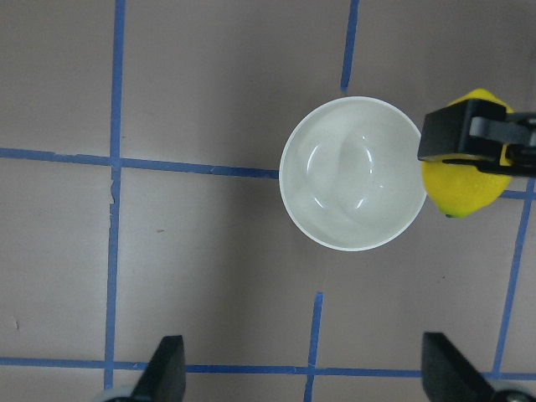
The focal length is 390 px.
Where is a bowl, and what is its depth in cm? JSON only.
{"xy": [353, 190], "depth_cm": 45.8}
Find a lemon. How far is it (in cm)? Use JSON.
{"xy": [458, 188], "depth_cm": 30.0}
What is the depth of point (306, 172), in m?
0.44
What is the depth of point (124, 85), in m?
0.41
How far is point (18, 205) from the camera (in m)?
0.43
